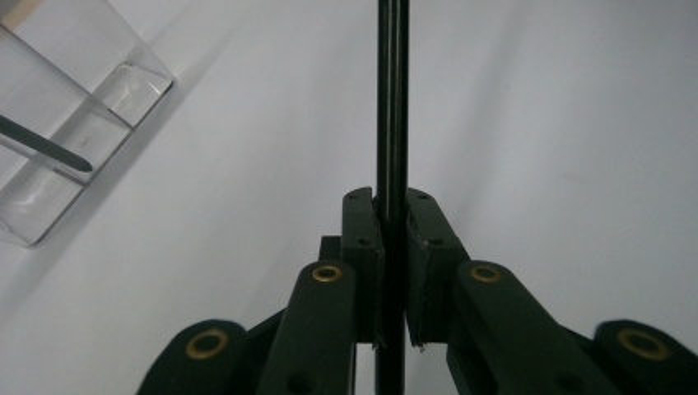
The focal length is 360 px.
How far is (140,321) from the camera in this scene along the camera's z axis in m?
0.162

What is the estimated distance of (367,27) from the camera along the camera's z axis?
21.1 cm

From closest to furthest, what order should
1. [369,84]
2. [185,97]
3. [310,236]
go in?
1. [310,236]
2. [369,84]
3. [185,97]

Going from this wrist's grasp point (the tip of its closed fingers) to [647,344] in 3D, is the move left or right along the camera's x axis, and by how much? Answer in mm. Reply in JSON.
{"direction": "right", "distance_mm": 36}

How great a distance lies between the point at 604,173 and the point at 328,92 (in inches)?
5.33

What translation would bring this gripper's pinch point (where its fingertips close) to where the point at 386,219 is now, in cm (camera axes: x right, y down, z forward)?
(-0.1, -0.2, -2.8)

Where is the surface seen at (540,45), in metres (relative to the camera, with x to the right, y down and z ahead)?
(0.096, -0.077, 0.179)

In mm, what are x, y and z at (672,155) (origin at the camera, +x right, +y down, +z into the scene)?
(129, -17, 142)

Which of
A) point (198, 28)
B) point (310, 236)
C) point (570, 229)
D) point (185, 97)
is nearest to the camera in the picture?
point (570, 229)

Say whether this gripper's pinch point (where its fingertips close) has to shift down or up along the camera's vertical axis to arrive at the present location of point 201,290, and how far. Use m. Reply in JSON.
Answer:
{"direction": "down", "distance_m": 0.035}

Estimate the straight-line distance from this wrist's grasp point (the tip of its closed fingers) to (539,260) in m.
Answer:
0.069

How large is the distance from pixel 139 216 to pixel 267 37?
133mm

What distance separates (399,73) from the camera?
7.8 centimetres

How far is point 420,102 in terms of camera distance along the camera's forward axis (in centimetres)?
18.0

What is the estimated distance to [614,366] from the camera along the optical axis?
0.052 meters

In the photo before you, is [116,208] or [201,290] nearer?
[201,290]

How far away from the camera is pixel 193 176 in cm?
19.1

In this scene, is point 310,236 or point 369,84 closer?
point 310,236

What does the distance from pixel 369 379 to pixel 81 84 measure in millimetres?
196

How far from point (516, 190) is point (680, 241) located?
5.8 cm

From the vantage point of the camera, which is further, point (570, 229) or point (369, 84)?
point (369, 84)

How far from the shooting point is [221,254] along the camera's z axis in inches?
6.60

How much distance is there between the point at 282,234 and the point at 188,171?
0.231 ft

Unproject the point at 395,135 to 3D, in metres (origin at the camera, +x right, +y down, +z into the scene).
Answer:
(0.011, -0.014, 0.082)

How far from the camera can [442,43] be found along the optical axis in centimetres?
19.4

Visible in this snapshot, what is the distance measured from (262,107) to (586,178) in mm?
163

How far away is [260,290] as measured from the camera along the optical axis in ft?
0.511
